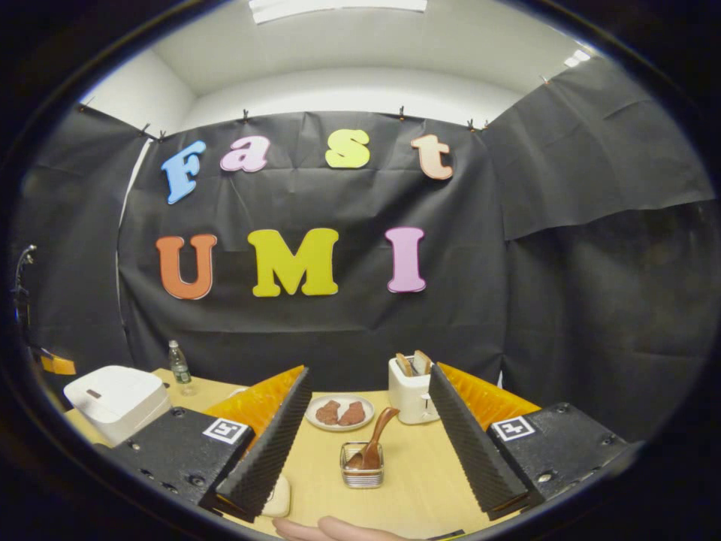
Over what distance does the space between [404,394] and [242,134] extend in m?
1.370

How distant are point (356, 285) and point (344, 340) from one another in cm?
26.6

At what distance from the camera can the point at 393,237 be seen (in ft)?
3.306

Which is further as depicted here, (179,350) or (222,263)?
(222,263)

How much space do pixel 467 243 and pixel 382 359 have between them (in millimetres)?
712

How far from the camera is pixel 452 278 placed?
102.9 cm

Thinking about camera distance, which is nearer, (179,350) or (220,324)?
(179,350)

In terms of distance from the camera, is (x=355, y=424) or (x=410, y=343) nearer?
(x=355, y=424)

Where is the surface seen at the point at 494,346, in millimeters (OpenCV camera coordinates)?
(633, 406, 957)

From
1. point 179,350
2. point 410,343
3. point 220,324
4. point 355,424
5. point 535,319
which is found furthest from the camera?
point 410,343

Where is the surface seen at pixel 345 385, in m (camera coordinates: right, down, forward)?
(-0.070, 0.578, 0.959)

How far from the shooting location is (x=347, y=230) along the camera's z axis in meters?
0.975

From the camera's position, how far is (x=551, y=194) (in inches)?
26.11

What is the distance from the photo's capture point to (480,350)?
967mm

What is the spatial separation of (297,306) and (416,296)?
1.669 feet

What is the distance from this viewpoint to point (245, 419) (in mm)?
74

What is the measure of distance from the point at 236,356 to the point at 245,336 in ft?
0.373

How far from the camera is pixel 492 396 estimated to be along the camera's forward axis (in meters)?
0.088

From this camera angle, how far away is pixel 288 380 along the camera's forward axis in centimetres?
12.3

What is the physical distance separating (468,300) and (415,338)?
0.308 metres

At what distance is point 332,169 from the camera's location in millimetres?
960

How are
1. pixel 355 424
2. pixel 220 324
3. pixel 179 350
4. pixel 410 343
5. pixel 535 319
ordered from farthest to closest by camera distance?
1. pixel 410 343
2. pixel 220 324
3. pixel 535 319
4. pixel 179 350
5. pixel 355 424

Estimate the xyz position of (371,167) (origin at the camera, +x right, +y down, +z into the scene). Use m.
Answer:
(0.047, -0.520, 0.986)
